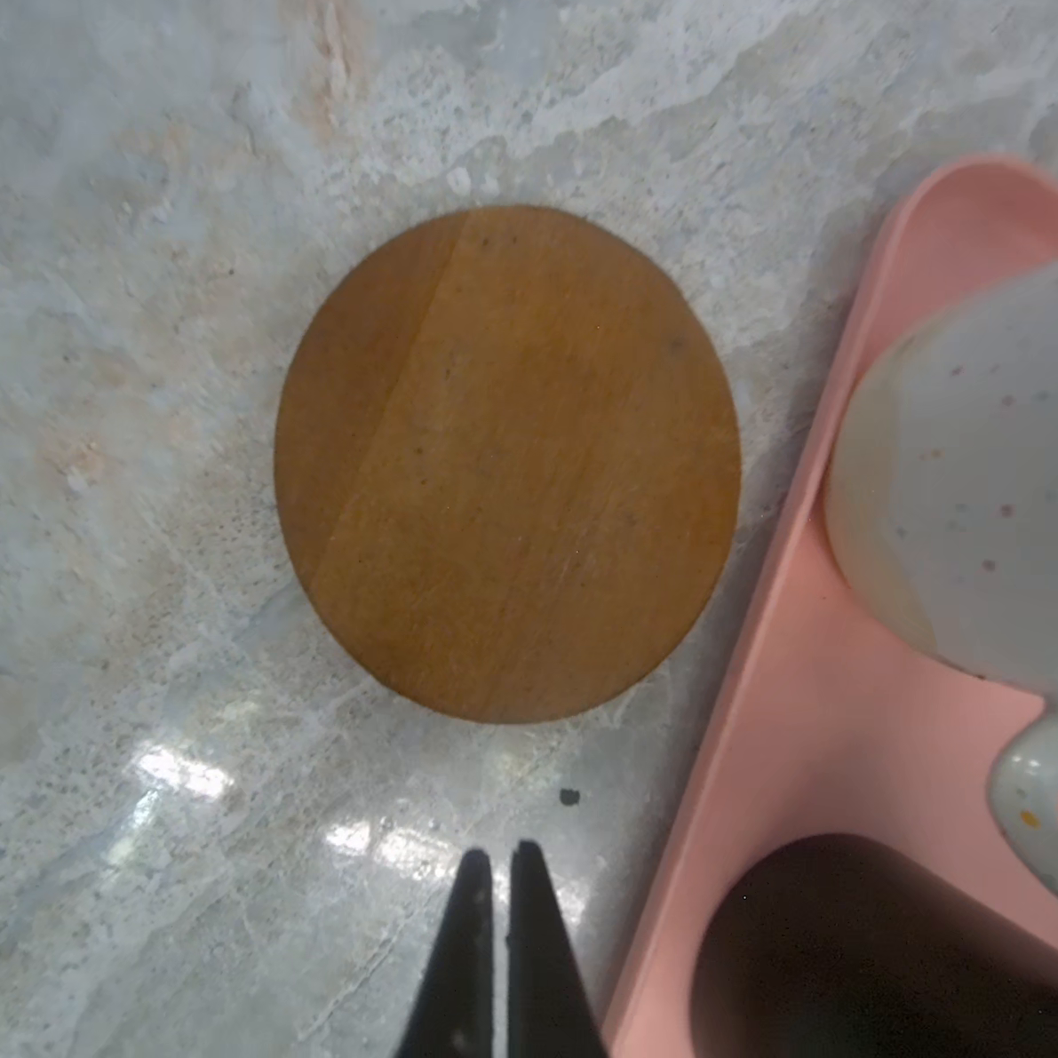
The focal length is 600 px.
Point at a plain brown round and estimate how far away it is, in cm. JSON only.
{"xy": [505, 461], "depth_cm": 13.6}
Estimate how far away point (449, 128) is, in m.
0.14
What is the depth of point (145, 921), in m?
0.13
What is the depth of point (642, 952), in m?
0.14
